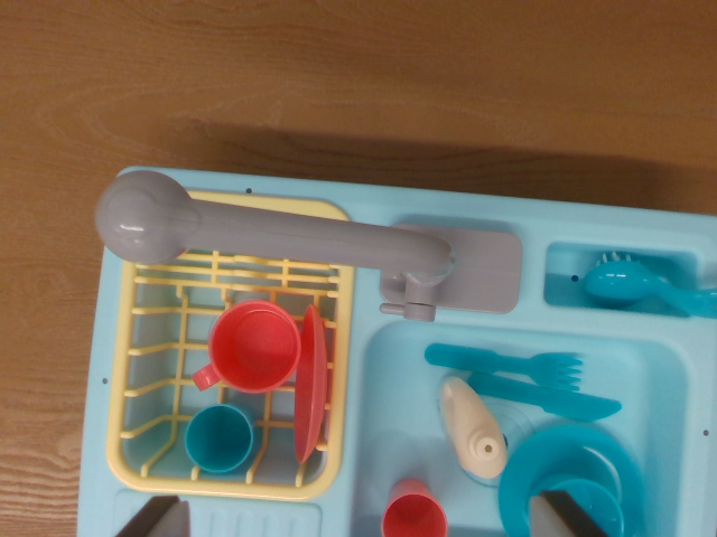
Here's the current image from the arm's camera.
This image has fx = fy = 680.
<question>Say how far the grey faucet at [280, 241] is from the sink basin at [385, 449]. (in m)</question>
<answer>I'd say 0.273 m.</answer>
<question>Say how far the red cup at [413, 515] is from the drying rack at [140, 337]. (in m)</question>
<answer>I'd say 0.213 m.</answer>
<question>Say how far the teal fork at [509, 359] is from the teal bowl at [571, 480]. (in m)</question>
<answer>I'd say 0.088 m.</answer>
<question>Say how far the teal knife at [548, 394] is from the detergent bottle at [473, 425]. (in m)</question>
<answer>I'd say 0.106 m.</answer>
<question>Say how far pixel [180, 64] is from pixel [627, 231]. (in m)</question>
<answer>I'd say 0.353 m.</answer>
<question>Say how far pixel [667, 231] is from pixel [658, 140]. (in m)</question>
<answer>I'd say 0.133 m.</answer>
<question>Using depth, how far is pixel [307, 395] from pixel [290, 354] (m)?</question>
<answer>About 0.061 m.</answer>
